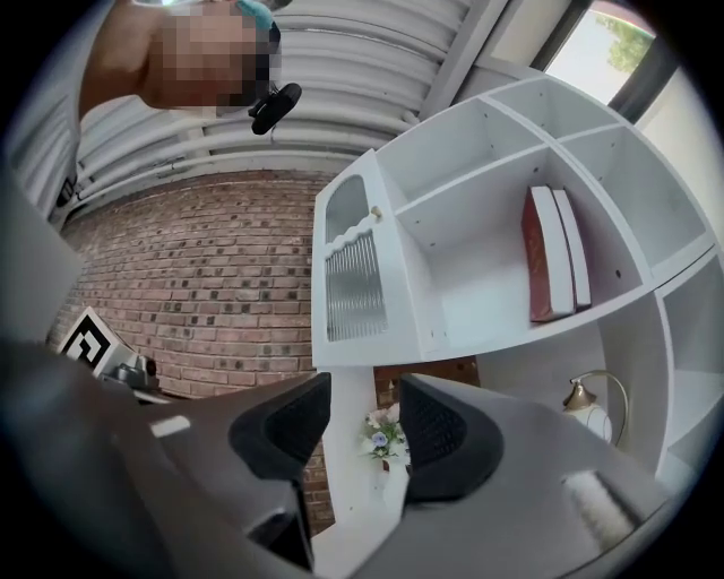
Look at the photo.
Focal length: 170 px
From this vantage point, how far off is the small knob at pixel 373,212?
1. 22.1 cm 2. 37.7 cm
2
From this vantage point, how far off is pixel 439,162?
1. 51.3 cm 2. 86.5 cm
1
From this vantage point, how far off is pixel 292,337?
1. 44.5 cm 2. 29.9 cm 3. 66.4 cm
3
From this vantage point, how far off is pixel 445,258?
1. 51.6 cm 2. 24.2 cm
1
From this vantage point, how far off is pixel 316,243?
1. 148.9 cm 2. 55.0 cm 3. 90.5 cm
2
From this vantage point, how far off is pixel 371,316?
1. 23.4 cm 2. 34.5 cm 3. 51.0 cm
2
